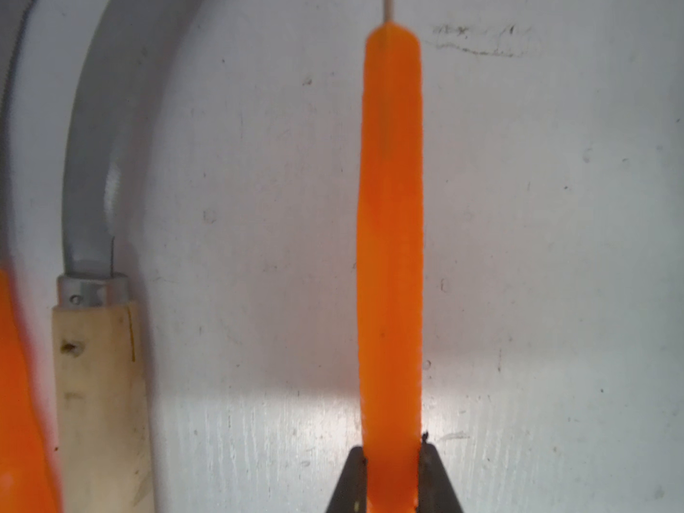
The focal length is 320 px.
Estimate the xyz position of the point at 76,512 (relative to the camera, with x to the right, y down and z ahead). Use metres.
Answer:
(-0.081, 0.073, 0.102)

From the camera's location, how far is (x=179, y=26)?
0.10 m

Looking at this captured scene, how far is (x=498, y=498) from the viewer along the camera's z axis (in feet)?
0.42

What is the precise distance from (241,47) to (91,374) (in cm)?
10.6

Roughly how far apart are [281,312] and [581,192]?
0.390ft

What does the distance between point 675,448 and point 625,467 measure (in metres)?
0.02

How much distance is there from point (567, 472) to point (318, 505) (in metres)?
0.10

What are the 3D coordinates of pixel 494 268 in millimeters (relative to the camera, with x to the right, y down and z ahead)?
(57, 4, 118)

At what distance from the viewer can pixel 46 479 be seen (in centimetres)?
11.7

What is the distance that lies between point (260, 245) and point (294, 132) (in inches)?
1.50

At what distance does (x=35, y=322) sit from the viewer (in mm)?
114

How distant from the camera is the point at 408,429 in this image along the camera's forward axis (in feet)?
0.27

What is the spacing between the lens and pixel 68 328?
98 mm

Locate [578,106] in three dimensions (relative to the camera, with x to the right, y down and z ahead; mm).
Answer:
(85, -51, 112)

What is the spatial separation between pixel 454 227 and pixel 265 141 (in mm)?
72

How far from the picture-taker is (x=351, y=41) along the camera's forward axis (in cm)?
10.7

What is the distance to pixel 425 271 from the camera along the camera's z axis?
0.12 metres

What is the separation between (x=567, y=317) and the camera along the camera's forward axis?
0.12 meters
